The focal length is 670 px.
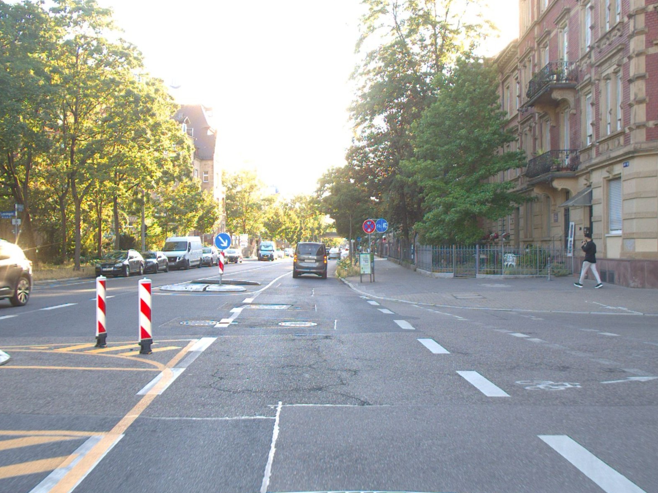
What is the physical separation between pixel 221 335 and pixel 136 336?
1453 millimetres

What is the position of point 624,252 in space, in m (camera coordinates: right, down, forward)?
(10.15, 0.21, 23.10)

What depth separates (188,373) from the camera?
823 cm

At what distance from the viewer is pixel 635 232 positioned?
22153 millimetres

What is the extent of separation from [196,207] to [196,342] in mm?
45987

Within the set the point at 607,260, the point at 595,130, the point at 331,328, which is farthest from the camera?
the point at 595,130

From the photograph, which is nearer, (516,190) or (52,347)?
(52,347)

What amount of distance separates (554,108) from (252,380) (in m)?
27.4

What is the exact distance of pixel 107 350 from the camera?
9.90 metres

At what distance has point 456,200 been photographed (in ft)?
106

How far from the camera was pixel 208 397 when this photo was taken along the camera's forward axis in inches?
272

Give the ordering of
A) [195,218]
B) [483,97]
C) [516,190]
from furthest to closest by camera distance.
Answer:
[195,218]
[516,190]
[483,97]

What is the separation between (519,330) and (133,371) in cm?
719

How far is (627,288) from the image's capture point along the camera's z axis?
832 inches

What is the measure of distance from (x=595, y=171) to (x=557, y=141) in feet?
19.1

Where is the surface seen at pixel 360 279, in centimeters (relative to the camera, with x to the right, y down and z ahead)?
(154, 155, 3285)

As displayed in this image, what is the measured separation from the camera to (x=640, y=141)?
22.0 metres

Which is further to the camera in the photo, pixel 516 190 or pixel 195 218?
pixel 195 218

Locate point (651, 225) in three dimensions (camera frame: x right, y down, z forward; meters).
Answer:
(10.46, -0.66, 21.75)

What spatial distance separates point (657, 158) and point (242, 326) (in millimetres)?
15509

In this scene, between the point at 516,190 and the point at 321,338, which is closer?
the point at 321,338

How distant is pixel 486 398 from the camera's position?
6864mm

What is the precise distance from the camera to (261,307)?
1750 centimetres
